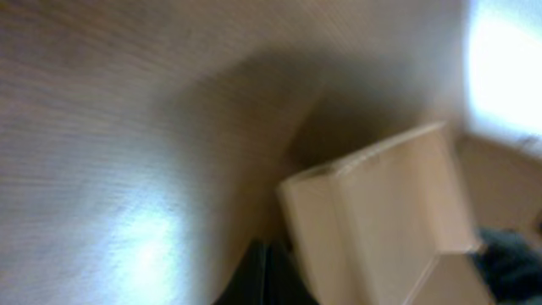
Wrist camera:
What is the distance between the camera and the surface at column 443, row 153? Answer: Around 10.9 inches
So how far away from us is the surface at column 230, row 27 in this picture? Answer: Around 4.5 inches
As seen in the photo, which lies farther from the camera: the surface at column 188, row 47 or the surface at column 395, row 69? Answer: The surface at column 395, row 69
